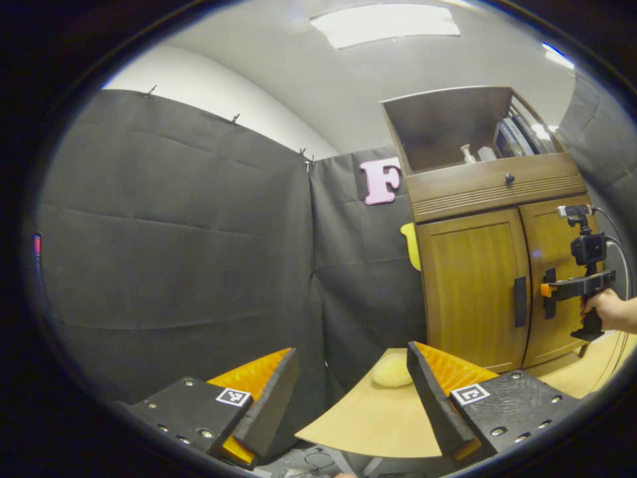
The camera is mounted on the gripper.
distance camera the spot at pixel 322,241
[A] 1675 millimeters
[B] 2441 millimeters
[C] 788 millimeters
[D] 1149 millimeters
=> D
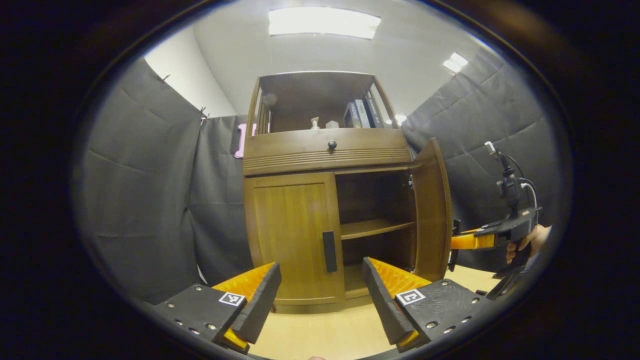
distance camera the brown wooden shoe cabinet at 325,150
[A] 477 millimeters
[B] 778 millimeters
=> A
